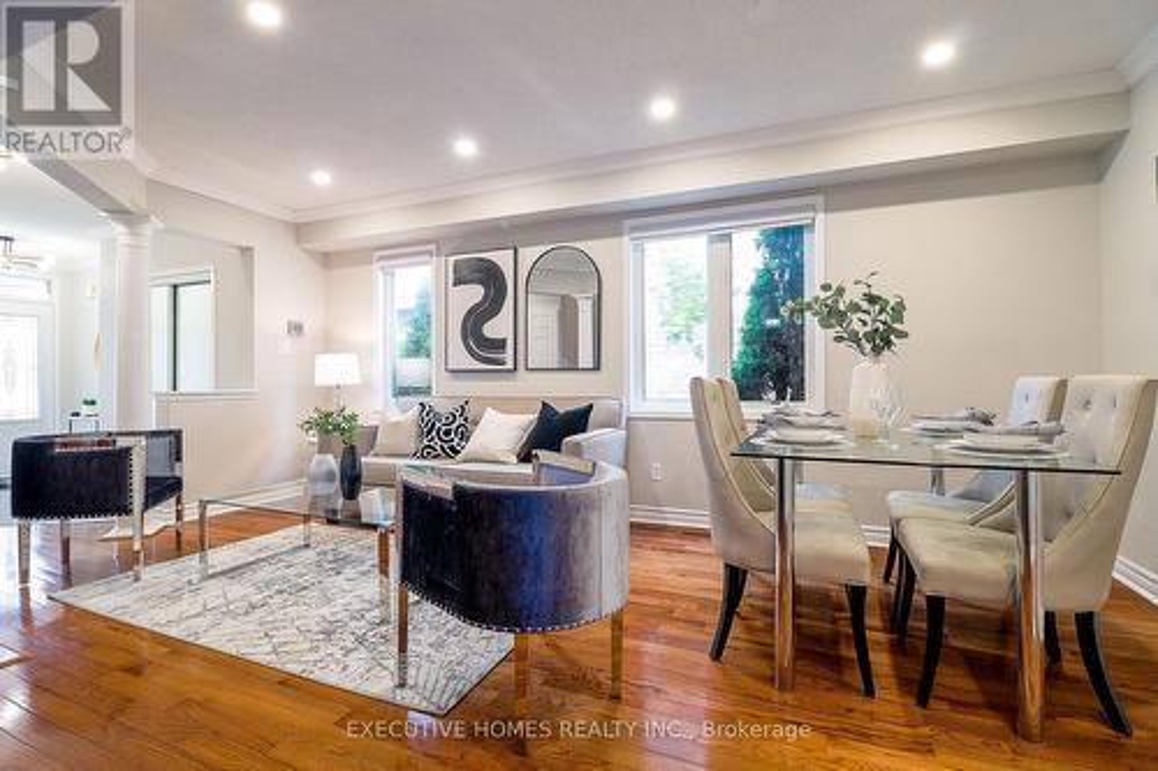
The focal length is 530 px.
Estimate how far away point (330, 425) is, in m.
2.88
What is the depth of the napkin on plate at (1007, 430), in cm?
163.2
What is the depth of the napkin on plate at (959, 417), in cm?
226.2
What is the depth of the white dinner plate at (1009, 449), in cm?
157.0
